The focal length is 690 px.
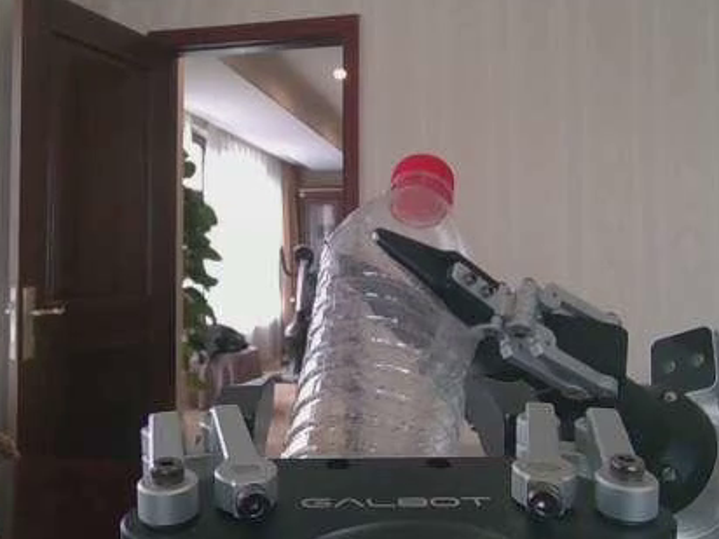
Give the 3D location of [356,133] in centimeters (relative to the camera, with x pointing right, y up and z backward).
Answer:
(-1.2, 54.1, -270.1)

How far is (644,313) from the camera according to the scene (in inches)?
98.35

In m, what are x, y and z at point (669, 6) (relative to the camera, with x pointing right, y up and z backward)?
(1.112, 0.949, -2.451)

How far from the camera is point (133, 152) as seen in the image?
2.655m

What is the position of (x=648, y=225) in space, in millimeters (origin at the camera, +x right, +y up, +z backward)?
(1035, 159, -2489)

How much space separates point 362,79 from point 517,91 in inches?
23.61

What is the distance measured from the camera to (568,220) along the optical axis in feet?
8.347

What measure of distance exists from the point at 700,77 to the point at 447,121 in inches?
35.49

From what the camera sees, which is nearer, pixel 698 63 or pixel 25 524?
pixel 25 524

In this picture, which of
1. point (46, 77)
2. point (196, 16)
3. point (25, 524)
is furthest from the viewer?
point (196, 16)

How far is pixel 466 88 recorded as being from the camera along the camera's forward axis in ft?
8.559

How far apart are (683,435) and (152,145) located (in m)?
2.689

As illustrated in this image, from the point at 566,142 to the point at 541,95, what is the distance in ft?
0.651

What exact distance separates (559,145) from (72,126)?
1754mm

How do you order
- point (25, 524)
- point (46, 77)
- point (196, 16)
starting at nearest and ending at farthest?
1. point (25, 524)
2. point (46, 77)
3. point (196, 16)

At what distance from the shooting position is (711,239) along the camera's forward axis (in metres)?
2.446

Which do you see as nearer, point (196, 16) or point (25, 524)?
point (25, 524)

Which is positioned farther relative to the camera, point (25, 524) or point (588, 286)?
point (588, 286)

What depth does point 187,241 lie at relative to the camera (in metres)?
3.305

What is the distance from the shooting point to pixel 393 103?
266.8 cm

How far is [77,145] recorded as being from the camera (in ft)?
7.812

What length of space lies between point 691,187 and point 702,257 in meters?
0.250

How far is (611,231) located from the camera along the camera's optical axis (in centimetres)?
251.4
